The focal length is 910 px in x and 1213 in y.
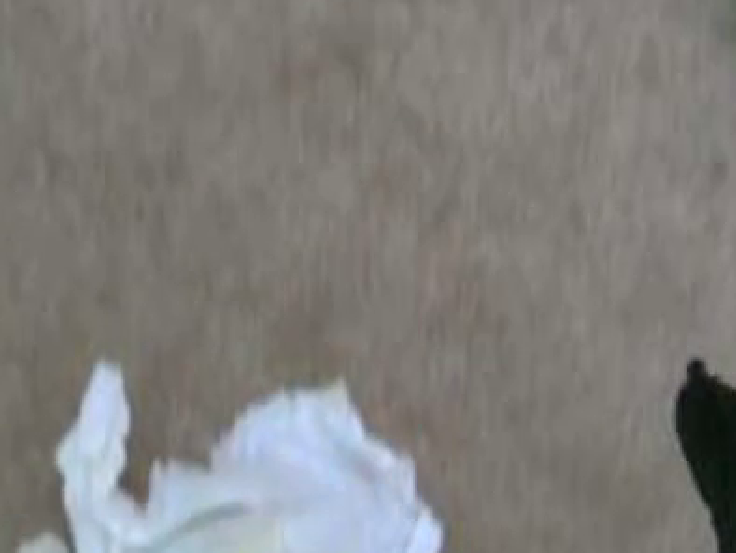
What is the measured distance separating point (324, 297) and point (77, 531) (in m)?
0.095

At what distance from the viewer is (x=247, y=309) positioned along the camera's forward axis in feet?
0.907

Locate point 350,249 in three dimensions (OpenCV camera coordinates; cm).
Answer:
(-0.6, -0.6, 29.0)

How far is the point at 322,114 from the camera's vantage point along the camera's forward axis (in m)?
0.312

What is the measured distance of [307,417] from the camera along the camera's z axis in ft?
0.824

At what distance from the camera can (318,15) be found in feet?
1.086

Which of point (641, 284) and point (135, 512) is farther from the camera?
point (641, 284)

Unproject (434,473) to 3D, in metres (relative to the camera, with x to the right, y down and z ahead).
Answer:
(0.018, 0.042, 0.261)

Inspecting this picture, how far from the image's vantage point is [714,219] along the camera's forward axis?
0.310 m

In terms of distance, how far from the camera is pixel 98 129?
0.983ft

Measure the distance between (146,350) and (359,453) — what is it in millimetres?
70

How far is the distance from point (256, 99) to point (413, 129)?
0.173 feet

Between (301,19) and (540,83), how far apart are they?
0.083m

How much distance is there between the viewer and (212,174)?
29.7 cm

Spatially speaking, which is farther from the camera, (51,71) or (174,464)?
(51,71)

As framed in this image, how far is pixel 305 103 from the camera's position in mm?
313

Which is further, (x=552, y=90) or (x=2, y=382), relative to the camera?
(x=552, y=90)

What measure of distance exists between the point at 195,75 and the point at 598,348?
14.7 cm

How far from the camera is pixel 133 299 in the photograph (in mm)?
274

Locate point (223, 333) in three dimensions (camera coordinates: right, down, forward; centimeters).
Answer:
(-4.4, 1.3, 27.2)

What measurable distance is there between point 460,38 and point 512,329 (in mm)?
89
